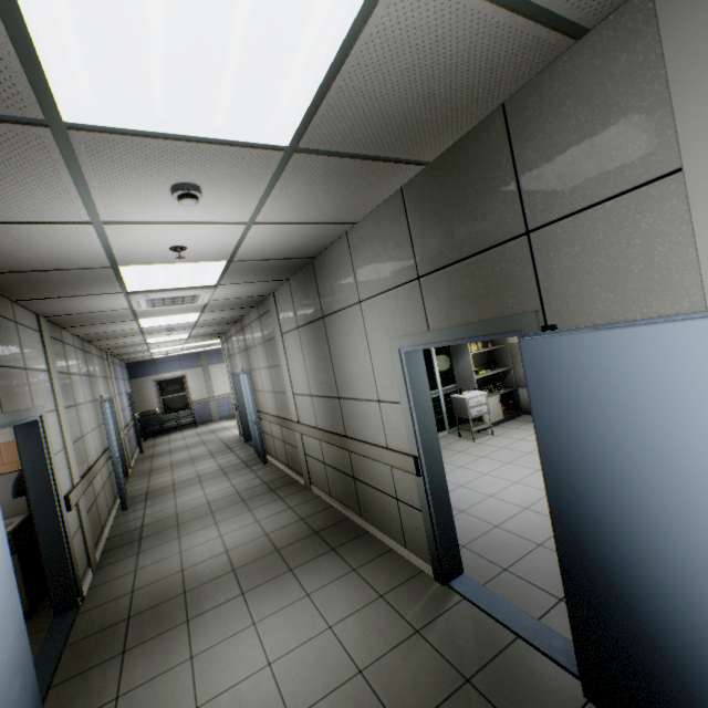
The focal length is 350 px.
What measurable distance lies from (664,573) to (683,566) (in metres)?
0.10

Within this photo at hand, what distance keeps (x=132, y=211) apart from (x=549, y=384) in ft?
8.75

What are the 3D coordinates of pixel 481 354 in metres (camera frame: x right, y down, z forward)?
(2.91, 0.01, 8.05)

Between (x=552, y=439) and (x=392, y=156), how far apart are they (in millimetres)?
1879

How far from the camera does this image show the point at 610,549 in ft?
5.49

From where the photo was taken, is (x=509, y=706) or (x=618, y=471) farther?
(x=509, y=706)

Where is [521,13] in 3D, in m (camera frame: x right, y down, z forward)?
(0.64, -1.29, 1.34)

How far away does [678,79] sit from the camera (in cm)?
127

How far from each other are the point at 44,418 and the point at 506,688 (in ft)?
15.6

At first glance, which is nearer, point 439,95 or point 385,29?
point 385,29

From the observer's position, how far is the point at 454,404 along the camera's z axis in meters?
7.00

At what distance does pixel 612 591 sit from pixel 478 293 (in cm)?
168

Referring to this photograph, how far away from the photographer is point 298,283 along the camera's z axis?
15.8ft

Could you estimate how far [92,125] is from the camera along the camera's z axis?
149cm

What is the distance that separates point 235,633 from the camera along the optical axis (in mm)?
2984

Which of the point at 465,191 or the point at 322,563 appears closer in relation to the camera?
the point at 465,191

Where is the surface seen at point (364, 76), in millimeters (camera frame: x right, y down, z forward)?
(44, -1167, 1491)

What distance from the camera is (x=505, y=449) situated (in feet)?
19.6

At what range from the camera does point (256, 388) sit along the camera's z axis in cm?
812

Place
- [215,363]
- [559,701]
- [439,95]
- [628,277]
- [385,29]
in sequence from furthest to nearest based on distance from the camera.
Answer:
[215,363] > [559,701] > [439,95] > [628,277] > [385,29]

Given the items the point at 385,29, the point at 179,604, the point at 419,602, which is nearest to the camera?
the point at 385,29

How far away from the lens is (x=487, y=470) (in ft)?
17.3

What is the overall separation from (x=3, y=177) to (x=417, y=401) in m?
2.88
